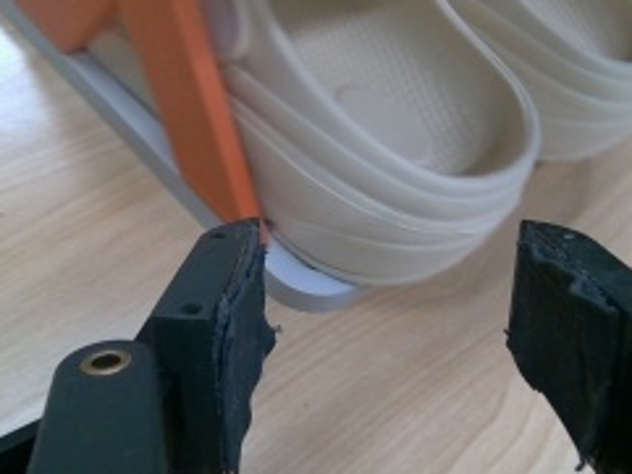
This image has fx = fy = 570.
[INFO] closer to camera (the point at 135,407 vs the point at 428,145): point at 135,407
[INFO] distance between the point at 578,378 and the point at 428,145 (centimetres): 12.3
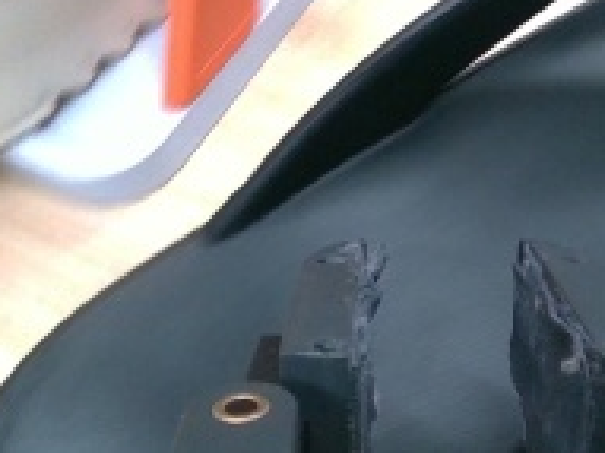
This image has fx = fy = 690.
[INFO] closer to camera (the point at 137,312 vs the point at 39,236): point at 137,312
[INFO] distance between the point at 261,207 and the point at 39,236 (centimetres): 6.9
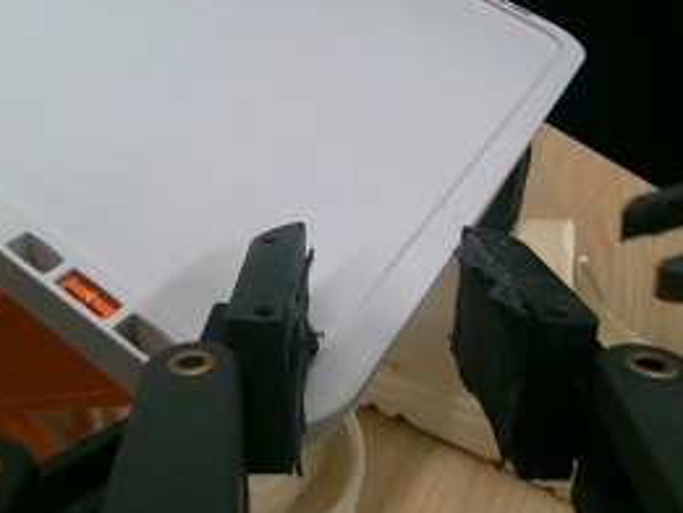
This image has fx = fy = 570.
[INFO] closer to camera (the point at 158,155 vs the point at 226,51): point at 158,155
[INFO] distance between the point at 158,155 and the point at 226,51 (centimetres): 5.4
